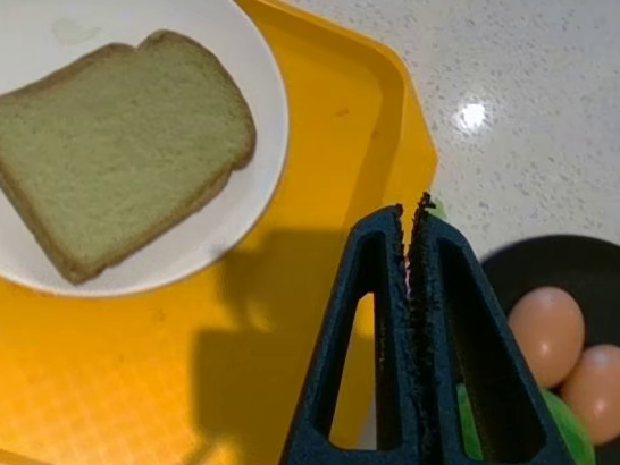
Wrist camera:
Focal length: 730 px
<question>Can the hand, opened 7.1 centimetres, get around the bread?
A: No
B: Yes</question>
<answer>A: No</answer>
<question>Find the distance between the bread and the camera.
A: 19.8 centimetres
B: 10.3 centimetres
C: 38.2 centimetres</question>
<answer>C: 38.2 centimetres</answer>
